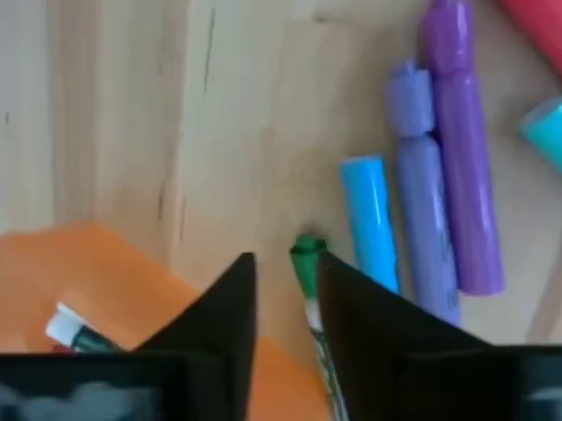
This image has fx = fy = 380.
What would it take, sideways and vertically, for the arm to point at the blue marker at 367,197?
It needs 3.6 cm right and 0.4 cm up.
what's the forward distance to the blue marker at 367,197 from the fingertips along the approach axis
5.6 cm in the pointing direction.
